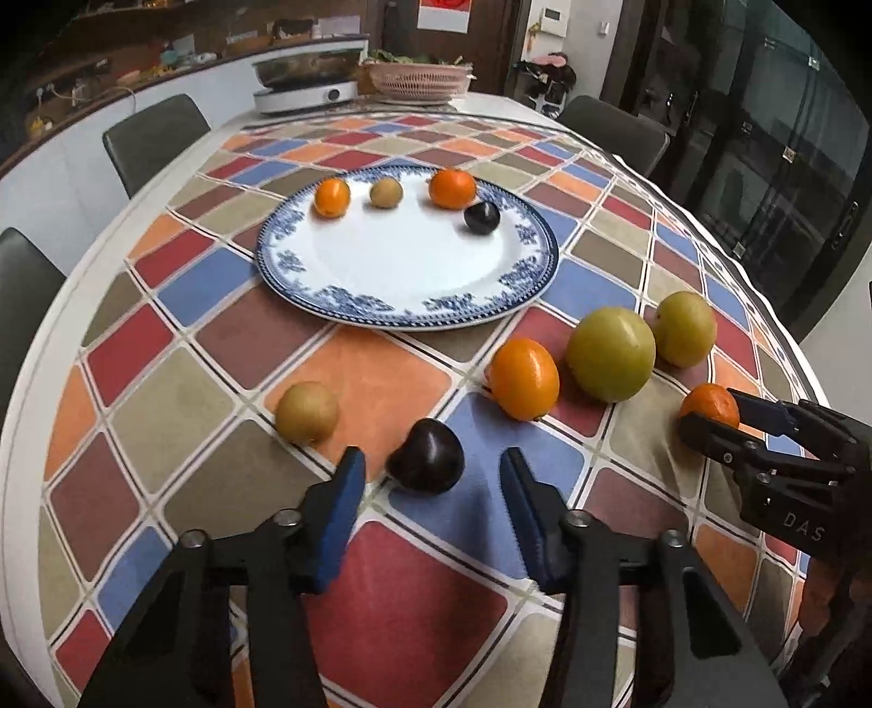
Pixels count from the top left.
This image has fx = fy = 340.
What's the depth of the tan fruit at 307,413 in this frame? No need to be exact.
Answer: 12 cm
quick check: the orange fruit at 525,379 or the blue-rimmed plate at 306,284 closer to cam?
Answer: The orange fruit
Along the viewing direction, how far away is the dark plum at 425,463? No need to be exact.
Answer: 12 cm
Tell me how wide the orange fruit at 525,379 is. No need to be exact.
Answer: 4 cm
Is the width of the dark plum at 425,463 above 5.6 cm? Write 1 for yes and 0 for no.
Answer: 0
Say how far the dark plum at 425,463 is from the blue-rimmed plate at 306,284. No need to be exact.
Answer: 13 cm
